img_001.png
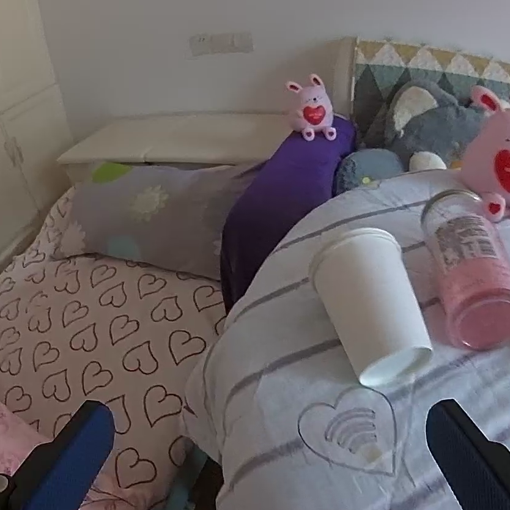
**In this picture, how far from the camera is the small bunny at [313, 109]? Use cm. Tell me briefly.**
Estimated at 84 cm.

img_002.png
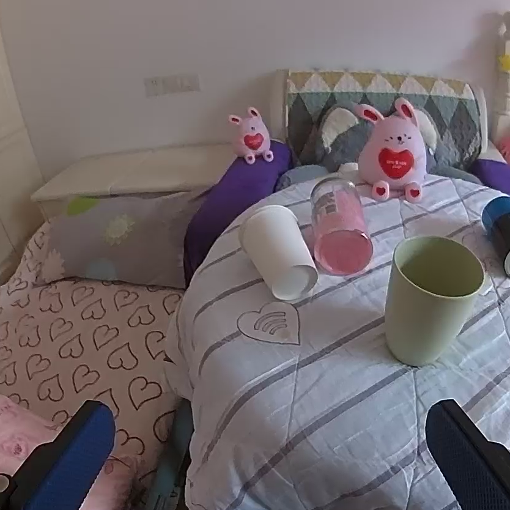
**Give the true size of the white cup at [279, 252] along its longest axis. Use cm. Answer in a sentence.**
It's 11 cm long.

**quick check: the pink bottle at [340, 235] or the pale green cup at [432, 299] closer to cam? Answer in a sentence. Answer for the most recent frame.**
The pale green cup is closer.

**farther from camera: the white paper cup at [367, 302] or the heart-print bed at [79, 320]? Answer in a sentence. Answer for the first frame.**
The heart-print bed sits farther back.

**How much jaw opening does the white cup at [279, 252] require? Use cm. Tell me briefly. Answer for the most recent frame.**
Close to 6 cm.

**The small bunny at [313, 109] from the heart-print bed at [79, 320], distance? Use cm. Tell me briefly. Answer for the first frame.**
Around 80 cm, point to point.

